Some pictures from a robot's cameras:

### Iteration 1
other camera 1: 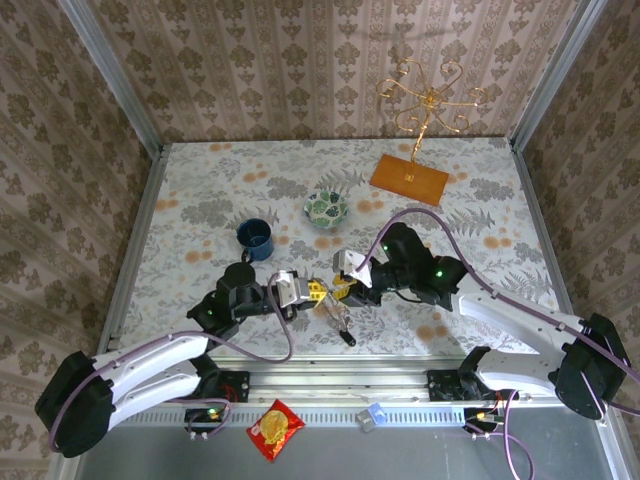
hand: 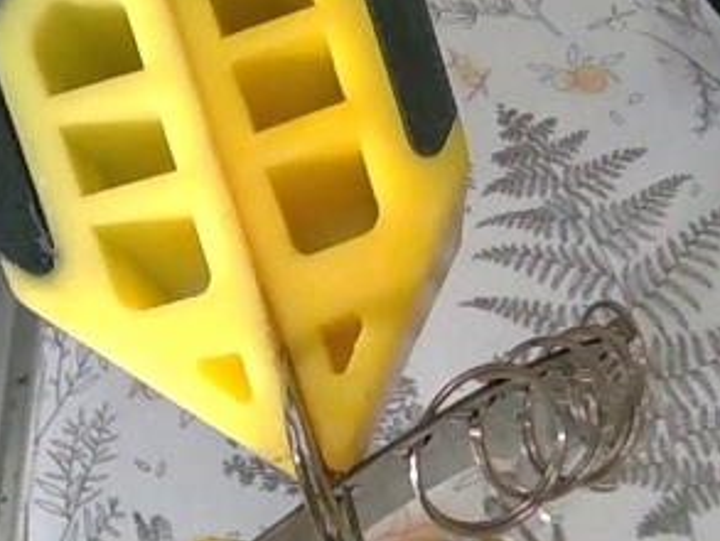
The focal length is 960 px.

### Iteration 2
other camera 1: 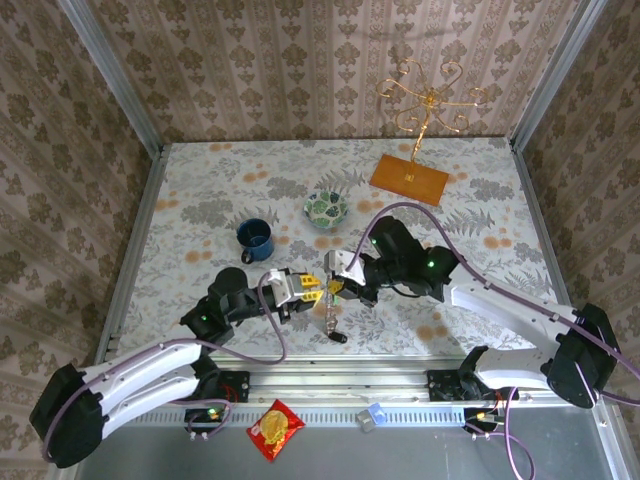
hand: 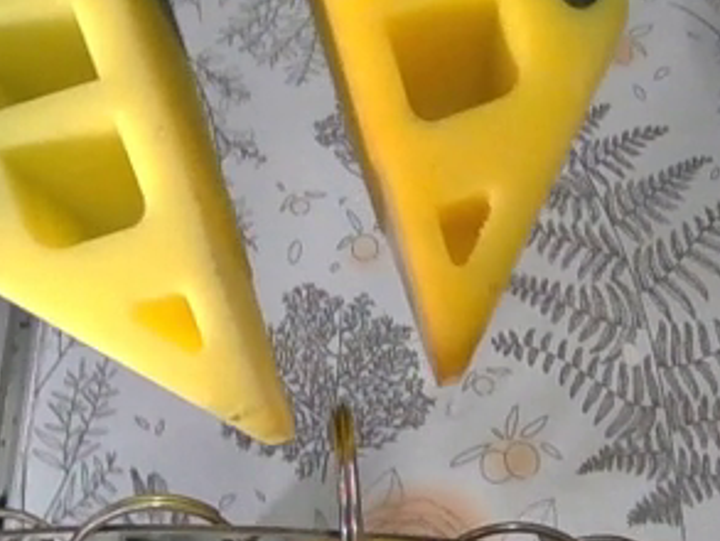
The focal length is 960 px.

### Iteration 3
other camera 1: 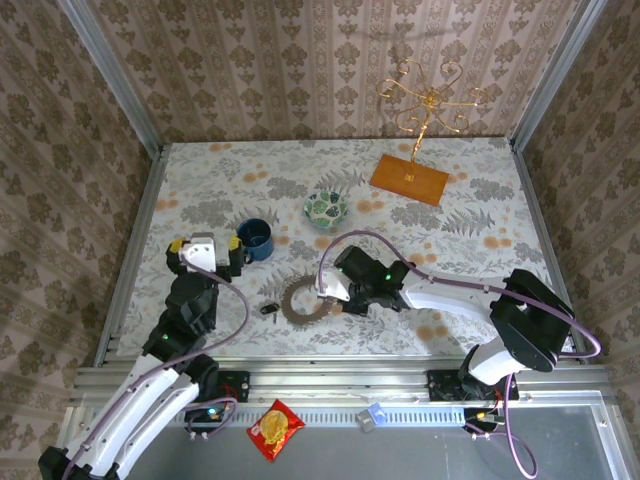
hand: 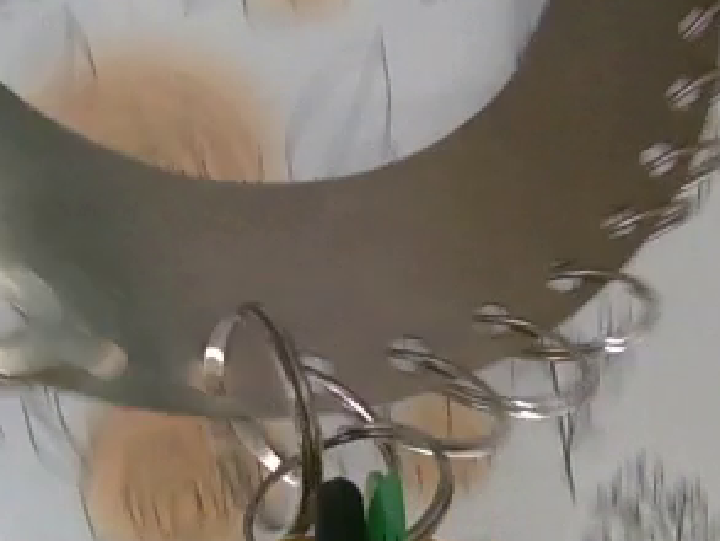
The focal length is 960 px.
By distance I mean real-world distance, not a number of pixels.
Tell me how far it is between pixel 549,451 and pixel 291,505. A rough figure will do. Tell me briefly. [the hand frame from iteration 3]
Around 4 centimetres, point to point.
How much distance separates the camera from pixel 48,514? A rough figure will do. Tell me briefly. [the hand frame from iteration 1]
Maybe 28 centimetres.
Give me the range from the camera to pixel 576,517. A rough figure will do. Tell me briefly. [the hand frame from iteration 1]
Roughly 28 centimetres.
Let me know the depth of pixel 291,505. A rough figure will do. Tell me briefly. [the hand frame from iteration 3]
Roughly 14 centimetres from the viewpoint.
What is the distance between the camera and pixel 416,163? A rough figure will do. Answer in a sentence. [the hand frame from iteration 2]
It's 8 centimetres away.
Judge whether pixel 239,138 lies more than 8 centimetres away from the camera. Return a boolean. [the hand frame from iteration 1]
true
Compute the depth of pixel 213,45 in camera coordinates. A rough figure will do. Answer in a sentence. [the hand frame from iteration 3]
It's about 14 centimetres away.
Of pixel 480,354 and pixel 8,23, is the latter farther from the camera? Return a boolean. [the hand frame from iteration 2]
false
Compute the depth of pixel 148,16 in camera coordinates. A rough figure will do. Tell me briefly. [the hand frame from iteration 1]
About 10 centimetres.
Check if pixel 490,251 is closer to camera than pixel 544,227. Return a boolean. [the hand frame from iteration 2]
true
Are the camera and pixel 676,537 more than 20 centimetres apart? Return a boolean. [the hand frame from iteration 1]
true
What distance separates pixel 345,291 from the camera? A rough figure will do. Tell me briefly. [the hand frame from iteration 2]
Roughly 30 centimetres.
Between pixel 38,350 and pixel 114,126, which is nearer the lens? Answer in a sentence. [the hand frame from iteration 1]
Pixel 114,126 is closer.
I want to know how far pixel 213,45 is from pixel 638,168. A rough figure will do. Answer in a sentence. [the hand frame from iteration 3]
I'd say 7 centimetres.
